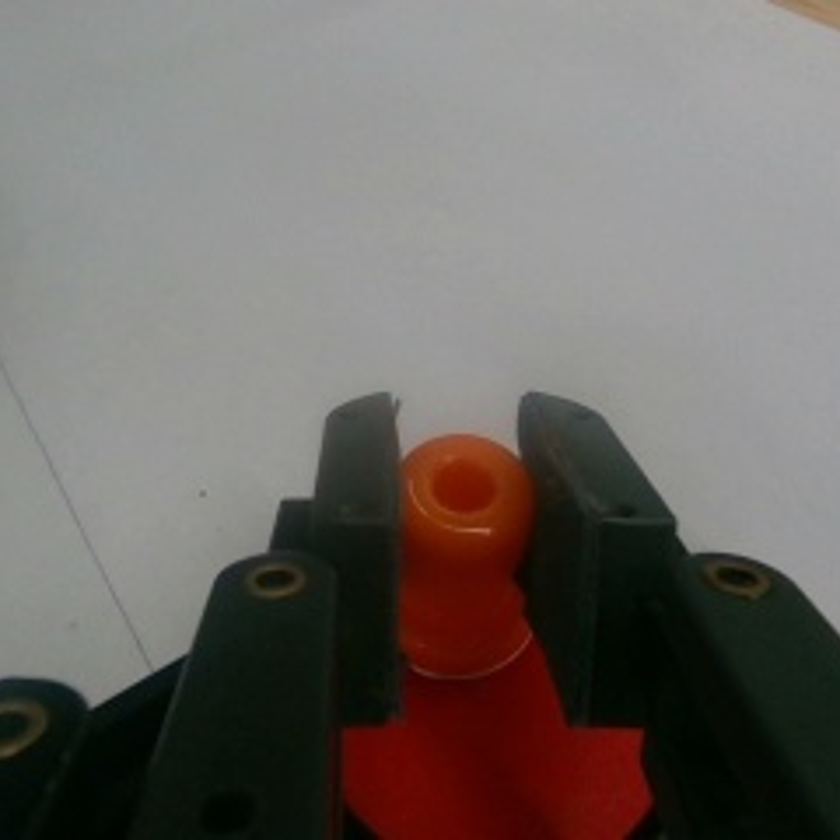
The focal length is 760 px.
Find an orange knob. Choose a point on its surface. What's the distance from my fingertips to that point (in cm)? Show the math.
Where the fingertips would meet: at (451, 463), depth ~ 11.2 cm
Orange knob: at (467, 484), depth ~ 9.5 cm
Ahead = object depth - fingertip depth = 9.5 - 11.2 = -1.7 cm
Right of the fingertips ~ 0.1 cm
Down from the fingertips ~ 0.2 cm
Total distance = sqrt(ahead**2 + right**2 + down**2) = sqrt((-1.7)**2 + 0.1**2 + 0.2**2) = 1.7 cm
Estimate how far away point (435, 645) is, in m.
0.093
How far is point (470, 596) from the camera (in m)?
0.092
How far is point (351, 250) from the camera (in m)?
0.193
